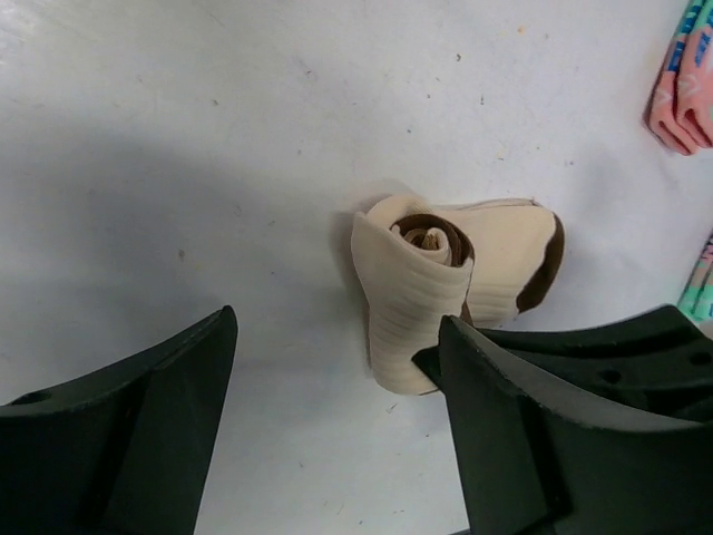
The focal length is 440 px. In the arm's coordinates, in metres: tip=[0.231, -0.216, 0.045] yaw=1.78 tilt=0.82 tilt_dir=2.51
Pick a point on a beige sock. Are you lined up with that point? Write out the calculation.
Beige sock: at (414, 264)
Spot straight below the gripper: (284, 287)
Error right in the picture ≈ 0.032 m
Error up in the picture ≈ 0.016 m
Picture right, in the arm's axes = (cos(yaw), sin(yaw)) = (cos(1.78), sin(1.78)) = (-0.208, 0.978)
Picture up, in the arm's axes = (-sin(yaw), cos(yaw)) = (-0.978, -0.208)
Move = error right × picture right + error up × picture up = 0.032 × (-0.208, 0.978) + 0.016 × (-0.978, -0.208) = (-0.022, 0.028) m
Target = tip + move = (0.231, -0.216) + (-0.022, 0.028) = (0.209, -0.188) m
Distance to move = √((-0.022)² + 0.028²) = 0.036 m
Lined up (within 0.02 m)? 0.036 ≥ 0.02, so no
